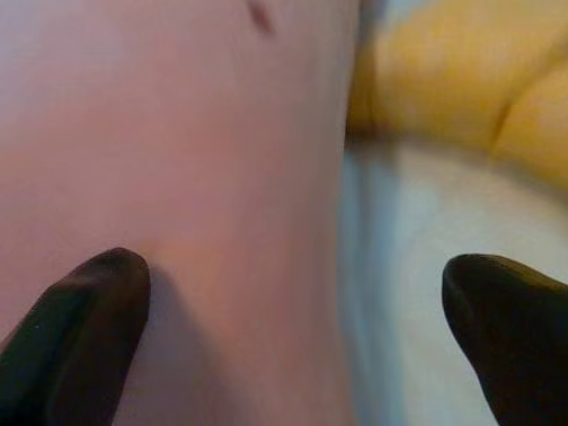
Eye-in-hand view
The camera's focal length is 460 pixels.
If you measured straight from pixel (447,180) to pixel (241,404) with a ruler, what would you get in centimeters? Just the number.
14.1
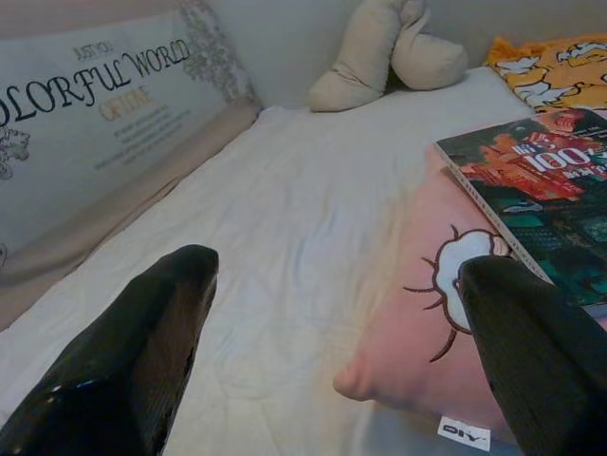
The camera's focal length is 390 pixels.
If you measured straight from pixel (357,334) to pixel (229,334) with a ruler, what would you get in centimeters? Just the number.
14.7
